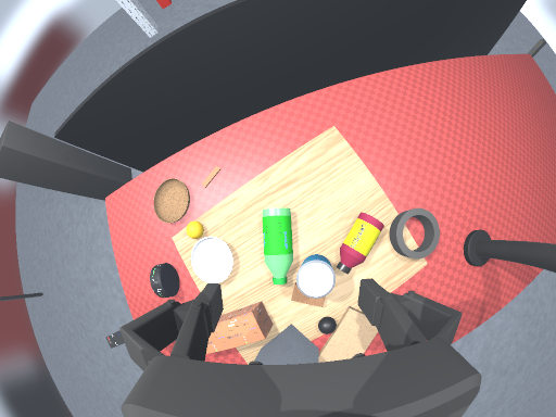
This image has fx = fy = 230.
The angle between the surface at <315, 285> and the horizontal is 0°.
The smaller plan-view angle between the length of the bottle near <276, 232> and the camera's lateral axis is 87°.
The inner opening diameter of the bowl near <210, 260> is 0.102 m.
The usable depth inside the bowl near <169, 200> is 0.024 m.
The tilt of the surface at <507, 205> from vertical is 90°.
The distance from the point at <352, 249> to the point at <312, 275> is 0.108 m.
